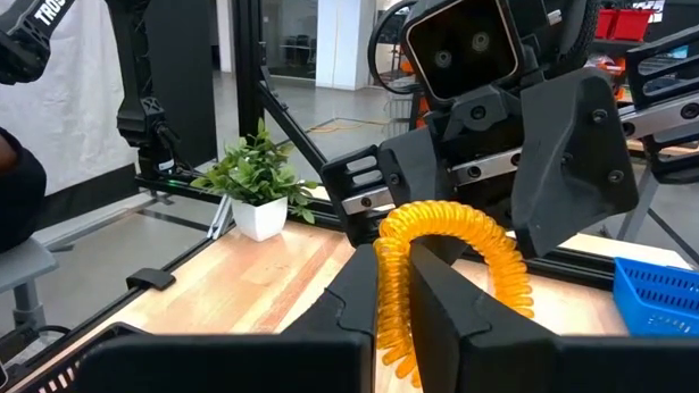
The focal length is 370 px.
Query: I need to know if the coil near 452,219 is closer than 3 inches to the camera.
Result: No
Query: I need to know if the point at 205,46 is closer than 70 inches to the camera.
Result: No
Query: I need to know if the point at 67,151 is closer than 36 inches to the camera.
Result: No
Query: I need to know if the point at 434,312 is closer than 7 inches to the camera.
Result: Yes
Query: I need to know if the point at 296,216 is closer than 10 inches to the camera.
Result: No
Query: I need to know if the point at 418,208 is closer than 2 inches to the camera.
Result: No
